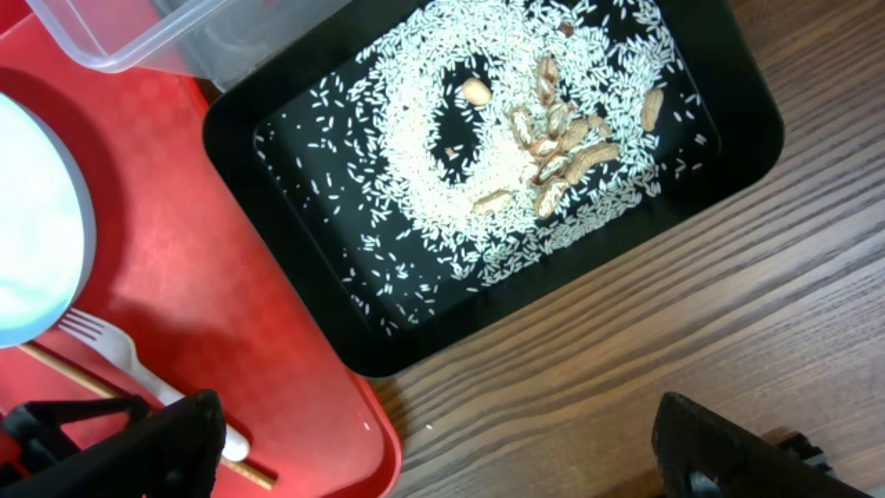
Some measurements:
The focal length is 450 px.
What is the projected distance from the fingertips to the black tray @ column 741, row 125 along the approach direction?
~179 mm
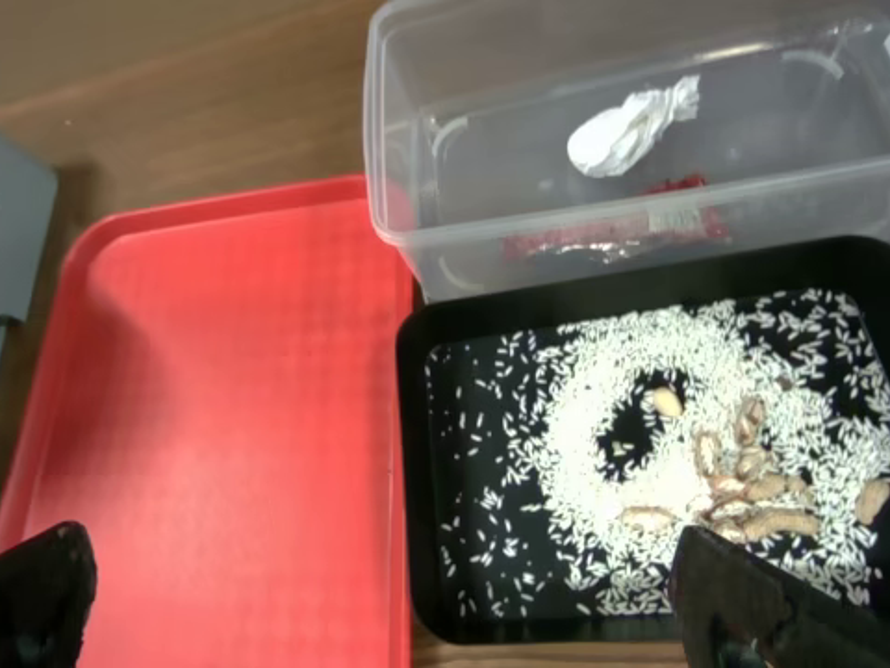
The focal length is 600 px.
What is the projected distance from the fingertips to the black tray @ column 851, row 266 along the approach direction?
~241 mm
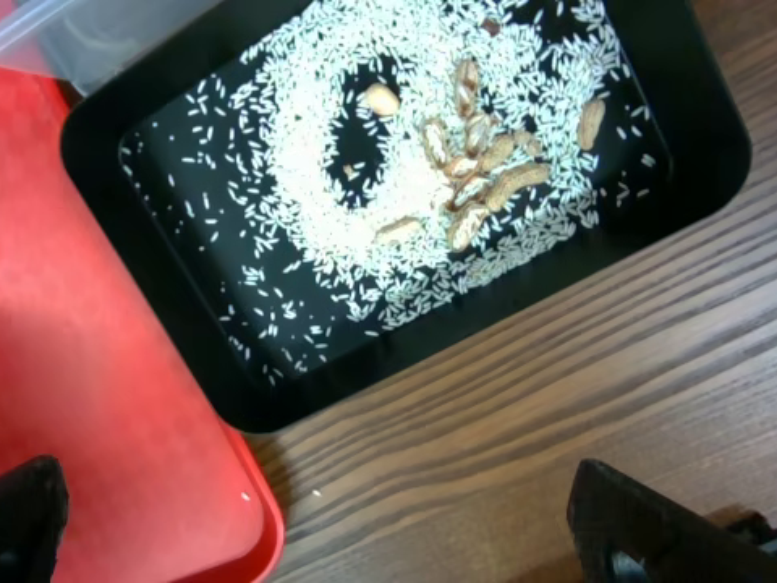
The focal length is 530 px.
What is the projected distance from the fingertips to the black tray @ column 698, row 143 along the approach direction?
~175 mm
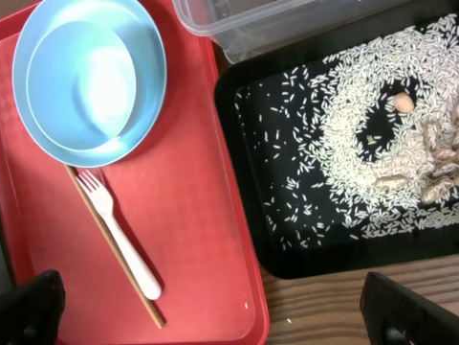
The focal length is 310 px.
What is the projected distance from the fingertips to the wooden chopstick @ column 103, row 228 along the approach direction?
~217 mm
